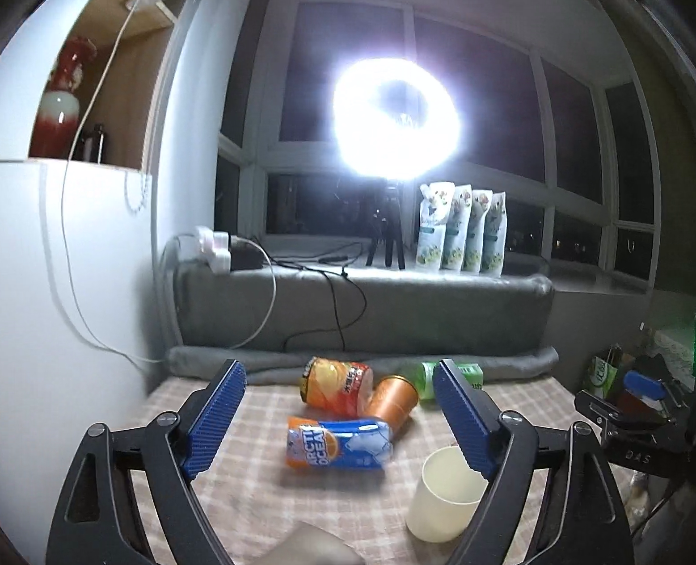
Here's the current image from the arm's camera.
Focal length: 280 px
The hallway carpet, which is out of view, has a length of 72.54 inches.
Check which of the pink plaid-covered table at pixel (237, 478) and pixel (460, 108) is farther from the camera.
pixel (460, 108)
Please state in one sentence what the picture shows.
The picture shows a robotic or hand-held gripper above a plaid-covered surface holding several containers, with a bright ring light in front of dark windows.
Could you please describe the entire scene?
Black gripper fingers with blue ribbed pads extend over a surface covered in plaid cloth, on which several colourful containers and a pale cup are placed. Behind it, a lit ring light on a tripod and a row of four patterned pouches stand on a ledge before dark windows. A white cabinet with a red and white vase on an open shelf is on the left.
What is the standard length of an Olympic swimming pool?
An Olympic swimming pool is 50 metres long.
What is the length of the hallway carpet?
72.54 inches
